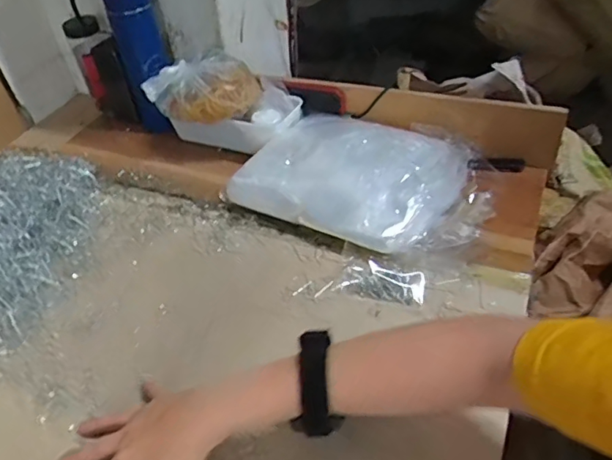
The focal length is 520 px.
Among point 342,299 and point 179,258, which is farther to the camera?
point 179,258

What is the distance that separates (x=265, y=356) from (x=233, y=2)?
1.723 feet

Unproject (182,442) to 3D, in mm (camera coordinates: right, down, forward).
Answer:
(-93, 160, 392)

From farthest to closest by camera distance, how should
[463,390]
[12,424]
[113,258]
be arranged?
[113,258] > [12,424] > [463,390]

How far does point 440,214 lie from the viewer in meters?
0.61

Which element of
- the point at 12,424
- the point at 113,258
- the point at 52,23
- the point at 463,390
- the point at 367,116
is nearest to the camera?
the point at 463,390

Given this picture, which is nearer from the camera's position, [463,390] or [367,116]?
[463,390]

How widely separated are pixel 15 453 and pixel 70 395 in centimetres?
6.4

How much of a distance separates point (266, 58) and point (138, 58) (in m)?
0.23

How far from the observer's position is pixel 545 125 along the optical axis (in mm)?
655

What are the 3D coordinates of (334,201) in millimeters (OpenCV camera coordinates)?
(34, -33, 615)

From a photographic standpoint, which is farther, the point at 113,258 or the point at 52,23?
the point at 52,23

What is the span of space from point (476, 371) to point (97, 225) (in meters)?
0.54

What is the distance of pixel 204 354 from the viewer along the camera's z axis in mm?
531

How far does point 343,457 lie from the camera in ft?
1.42

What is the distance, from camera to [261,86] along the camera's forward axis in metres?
0.73

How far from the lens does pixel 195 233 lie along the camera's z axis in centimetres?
66.2

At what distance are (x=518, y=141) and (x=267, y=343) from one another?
0.43m

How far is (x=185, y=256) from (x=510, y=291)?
0.37m

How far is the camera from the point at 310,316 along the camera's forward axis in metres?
0.56

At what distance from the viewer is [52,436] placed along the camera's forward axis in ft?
1.55

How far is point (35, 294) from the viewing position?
600 mm

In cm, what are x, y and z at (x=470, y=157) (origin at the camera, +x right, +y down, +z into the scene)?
(20.5, -9.0, 65.0)
